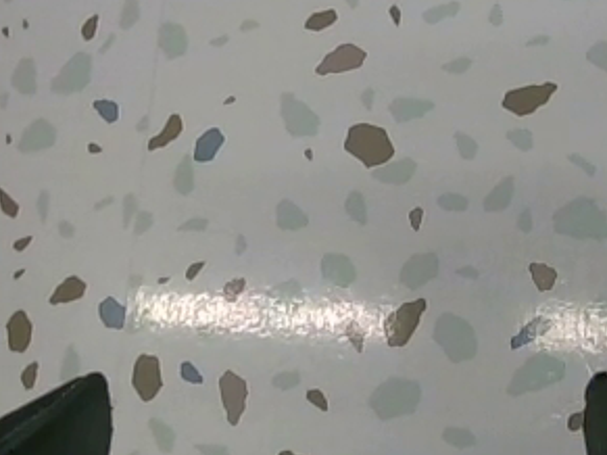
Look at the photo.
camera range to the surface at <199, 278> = 33.5 cm
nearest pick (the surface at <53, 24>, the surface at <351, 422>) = the surface at <351, 422>
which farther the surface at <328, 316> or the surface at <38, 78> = the surface at <38, 78>
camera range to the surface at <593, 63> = 29.0 cm
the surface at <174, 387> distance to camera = 32.8 cm
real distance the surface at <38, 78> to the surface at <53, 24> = 2.6 cm
